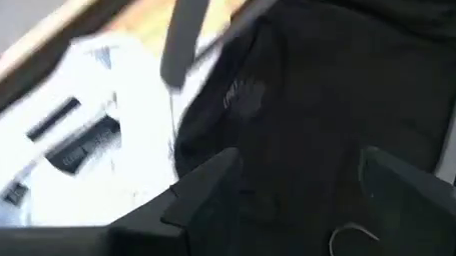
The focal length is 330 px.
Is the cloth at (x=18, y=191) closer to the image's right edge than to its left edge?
no
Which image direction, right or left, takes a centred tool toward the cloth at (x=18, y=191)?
left
